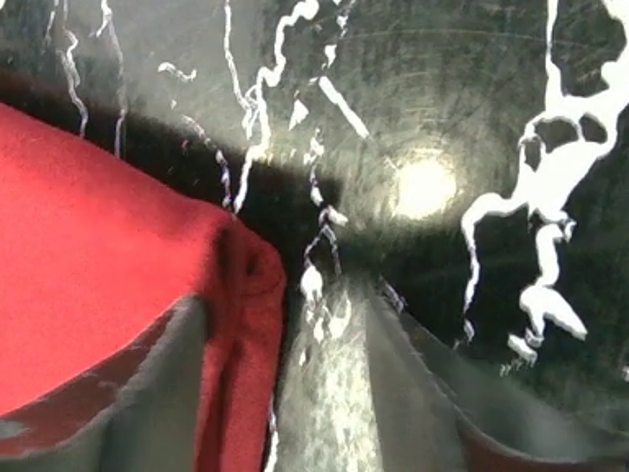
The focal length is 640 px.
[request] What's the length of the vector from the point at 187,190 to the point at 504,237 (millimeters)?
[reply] 89mm.
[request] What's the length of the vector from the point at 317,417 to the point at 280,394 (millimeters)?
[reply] 13mm.
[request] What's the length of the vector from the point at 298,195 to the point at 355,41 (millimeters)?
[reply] 40mm.
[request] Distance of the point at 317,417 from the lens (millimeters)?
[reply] 172mm.
